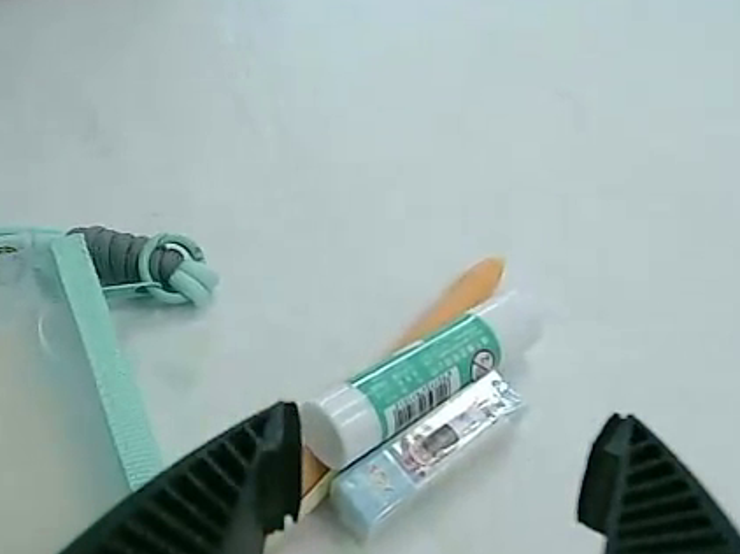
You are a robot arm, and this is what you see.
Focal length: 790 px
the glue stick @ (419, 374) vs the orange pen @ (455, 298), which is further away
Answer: The orange pen, I'd say.
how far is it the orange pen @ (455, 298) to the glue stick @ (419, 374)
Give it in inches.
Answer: The distance is about 2.1 in.
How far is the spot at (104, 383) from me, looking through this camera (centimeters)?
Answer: It's 22.9 cm away.
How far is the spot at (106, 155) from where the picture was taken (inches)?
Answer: 12.2 in or so.
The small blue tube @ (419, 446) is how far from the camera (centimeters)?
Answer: That's 20.6 cm.
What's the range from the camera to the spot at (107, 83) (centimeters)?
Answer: About 34.1 cm from the camera.
